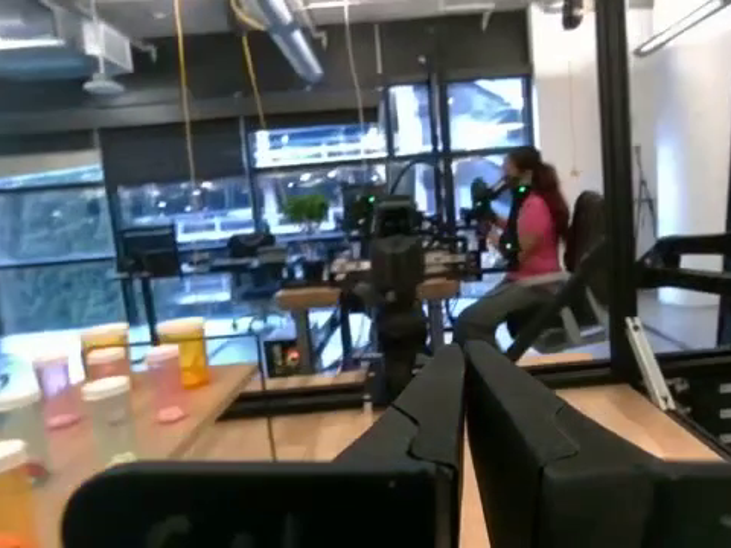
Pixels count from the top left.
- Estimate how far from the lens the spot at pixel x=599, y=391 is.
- 2.4 feet
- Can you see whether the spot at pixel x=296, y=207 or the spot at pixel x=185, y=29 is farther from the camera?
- the spot at pixel x=185, y=29
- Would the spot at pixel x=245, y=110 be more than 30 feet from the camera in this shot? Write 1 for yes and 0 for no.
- 0
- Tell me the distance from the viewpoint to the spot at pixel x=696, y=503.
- 0.1 feet
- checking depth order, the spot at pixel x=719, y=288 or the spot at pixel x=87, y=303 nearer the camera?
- the spot at pixel x=719, y=288
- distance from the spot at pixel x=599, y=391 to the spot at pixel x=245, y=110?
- 13.8 feet
